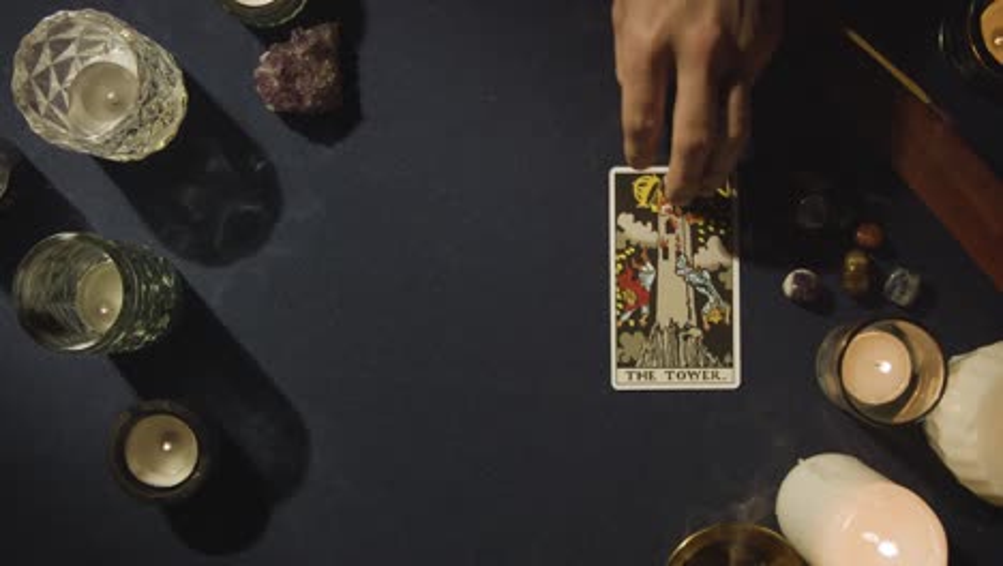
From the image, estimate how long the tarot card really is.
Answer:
11.8 centimeters
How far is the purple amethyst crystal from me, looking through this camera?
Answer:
67.8 centimeters
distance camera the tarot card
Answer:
69.1 centimeters
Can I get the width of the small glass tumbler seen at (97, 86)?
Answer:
9.1 centimeters
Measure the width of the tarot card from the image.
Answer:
6.8 centimeters
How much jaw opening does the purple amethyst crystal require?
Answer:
4.7 centimeters
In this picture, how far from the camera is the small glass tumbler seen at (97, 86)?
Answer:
67.8 centimeters
